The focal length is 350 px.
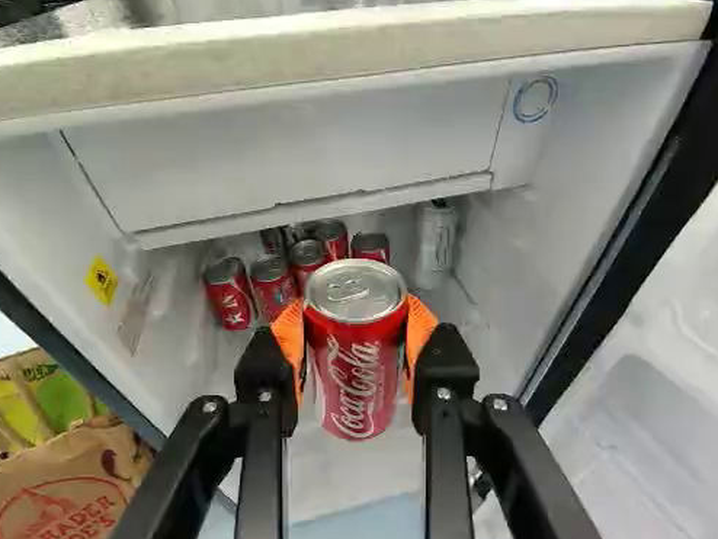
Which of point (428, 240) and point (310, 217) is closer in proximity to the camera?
point (310, 217)

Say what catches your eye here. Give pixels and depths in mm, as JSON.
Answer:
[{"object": "red can", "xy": [356, 352], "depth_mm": 170}, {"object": "silver can", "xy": [435, 243], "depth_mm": 500}]

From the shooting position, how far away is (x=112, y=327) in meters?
0.267

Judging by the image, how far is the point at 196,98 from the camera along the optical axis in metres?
0.155

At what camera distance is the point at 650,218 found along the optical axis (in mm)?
262

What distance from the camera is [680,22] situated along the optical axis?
0.183m

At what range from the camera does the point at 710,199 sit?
206mm

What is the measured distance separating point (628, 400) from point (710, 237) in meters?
0.130

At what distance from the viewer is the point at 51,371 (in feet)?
2.238

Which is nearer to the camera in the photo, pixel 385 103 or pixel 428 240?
pixel 385 103

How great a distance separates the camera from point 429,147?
0.297 metres

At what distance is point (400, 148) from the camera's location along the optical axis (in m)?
0.290

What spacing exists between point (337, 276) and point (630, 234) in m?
0.250

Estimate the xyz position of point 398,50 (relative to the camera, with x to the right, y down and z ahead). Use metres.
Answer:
(0.019, -0.104, 0.161)

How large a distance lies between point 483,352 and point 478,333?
34 millimetres

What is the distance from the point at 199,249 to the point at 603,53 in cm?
48.7

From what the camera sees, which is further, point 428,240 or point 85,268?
point 428,240

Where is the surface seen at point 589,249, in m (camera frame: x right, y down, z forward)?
(0.204, -0.018, 0.309)
